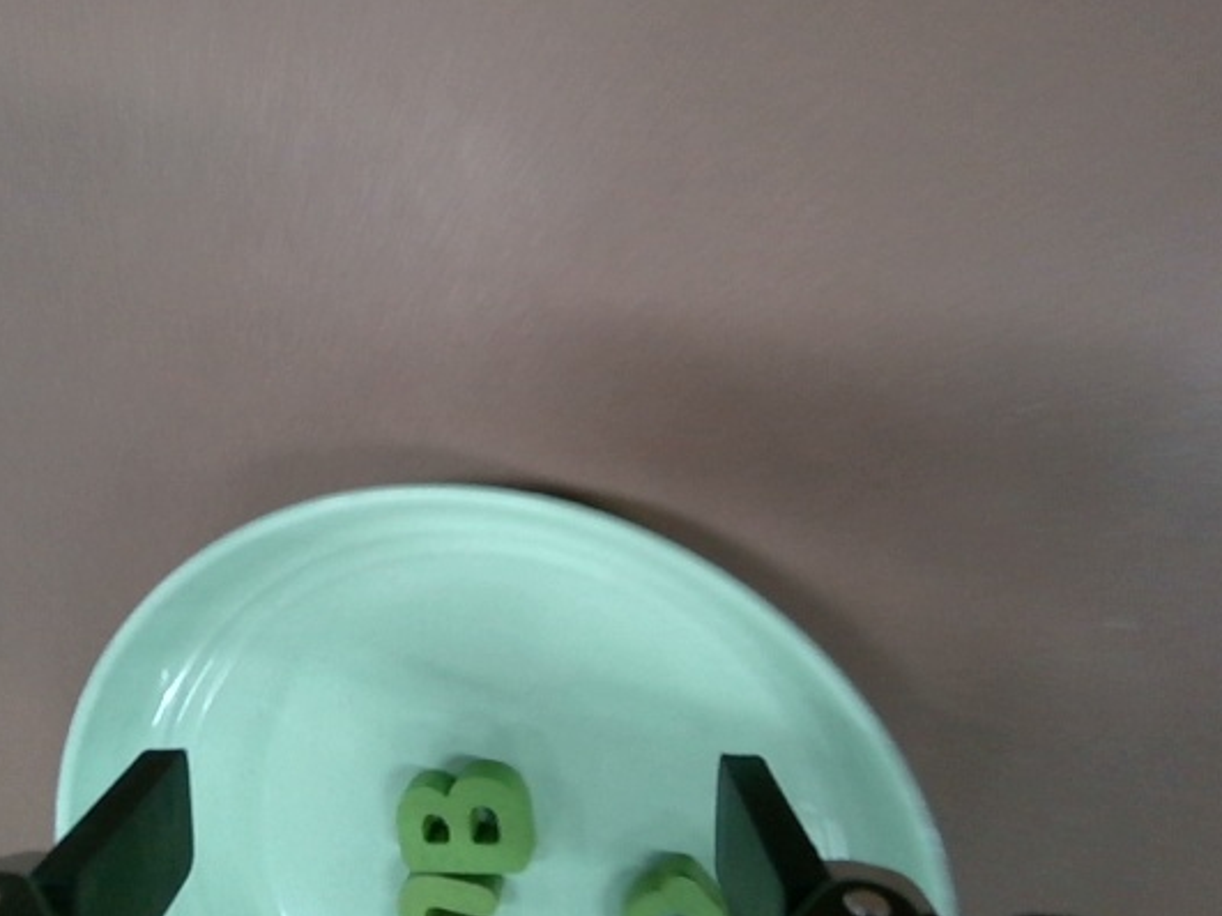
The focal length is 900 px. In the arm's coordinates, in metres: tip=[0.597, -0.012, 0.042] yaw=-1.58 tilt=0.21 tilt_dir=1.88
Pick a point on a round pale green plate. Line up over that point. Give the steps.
Round pale green plate: pixel (371, 638)
Where the gripper would land: (501, 704)
Error right in the picture ~ -0.031 m
Error up in the picture ~ 0.015 m
Picture right, in the arm's axes = (cos(yaw), sin(yaw)) = (cos(-1.58), sin(-1.58)) = (-0.009, -1.000)
Picture up, in the arm's axes = (-sin(yaw), cos(yaw)) = (1.000, -0.009)
Move = error right * picture right + error up * picture up = -0.031 * (-0.009, -1.000) + 0.015 * (1.000, -0.009) = (0.015, 0.031) m
Goal = tip + move = (0.597, -0.012) + (0.015, 0.031) = (0.612, 0.019) m
Distance to move = sqrt(0.015**2 + 0.031**2) = 0.034 m
Lined up to begin with (within 0.02 m)? 0.034 >= 0.02, so no
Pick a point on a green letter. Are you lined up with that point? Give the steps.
Green letter: pixel (463, 825)
Where the gripper would land: (501, 704)
Error right in the picture ~ -0.008 m
Error up in the picture ~ -0.027 m
Picture right, in the arm's axes = (cos(yaw), sin(yaw)) = (cos(-1.58), sin(-1.58)) = (-0.009, -1.000)
Picture up, in the arm's axes = (-sin(yaw), cos(yaw)) = (1.000, -0.009)
Move = error right * picture right + error up * picture up = -0.008 * (-0.009, -1.000) + (-0.027) * (1.000, -0.009) = (-0.027, 0.008) m
Goal = tip + move = (0.597, -0.012) + (-0.027, 0.008) = (0.570, -0.004) m
Distance to move = sqrt((-0.027)**2 + 0.008**2) = 0.028 m
Lined up (within 0.02 m)? 0.028 >= 0.02, so no
